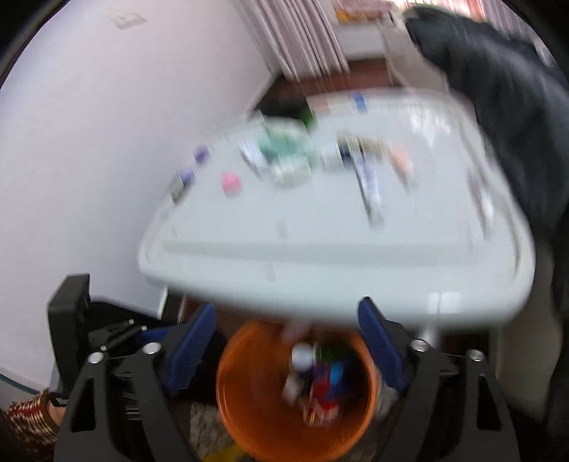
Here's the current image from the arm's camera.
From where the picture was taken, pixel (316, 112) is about 40 cm away.
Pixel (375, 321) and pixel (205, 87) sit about 122 cm from each other.
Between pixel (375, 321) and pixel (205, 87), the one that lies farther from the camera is pixel (205, 87).
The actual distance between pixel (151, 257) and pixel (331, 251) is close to 34 cm.
